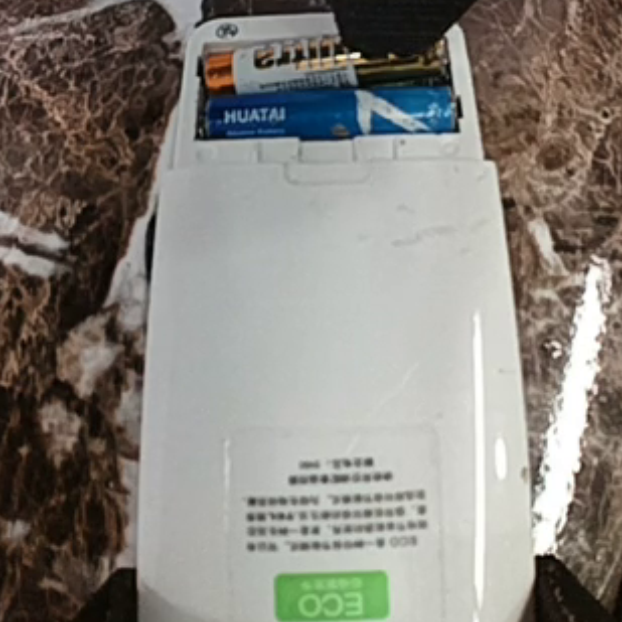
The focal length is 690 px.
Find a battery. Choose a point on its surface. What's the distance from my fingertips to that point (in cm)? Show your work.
Where the fingertips would meet: pixel (337, 600), depth: about 9.2 cm
Battery: pixel (313, 115), depth: about 11.5 cm
Forward = object depth - fingertip depth = 11.5 - 9.2 = 2.3 cm
Right of the fingertips: about -0.4 cm
Down from the fingertips: about -7.4 cm
Total distance = sqrt(forward^2 + right^2 + down^2) = sqrt(2.3^2 + (-0.4)^2 + (-7.4)^2) = 7.8 cm
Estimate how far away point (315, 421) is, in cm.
9.2
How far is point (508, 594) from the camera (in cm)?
8.1
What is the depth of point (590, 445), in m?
0.105
